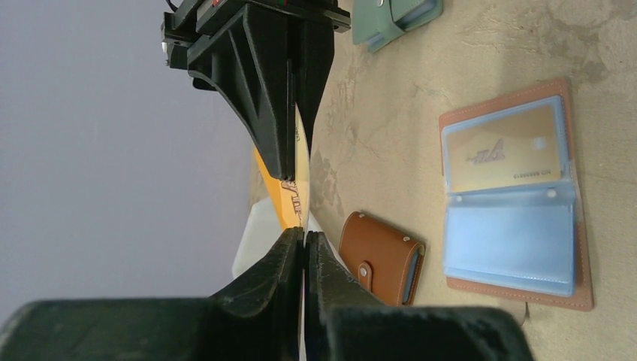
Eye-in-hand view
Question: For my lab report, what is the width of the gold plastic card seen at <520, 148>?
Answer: 5.4 cm

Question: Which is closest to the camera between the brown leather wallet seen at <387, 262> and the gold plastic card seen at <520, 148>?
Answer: the gold plastic card

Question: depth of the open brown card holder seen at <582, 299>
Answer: 21.4 cm

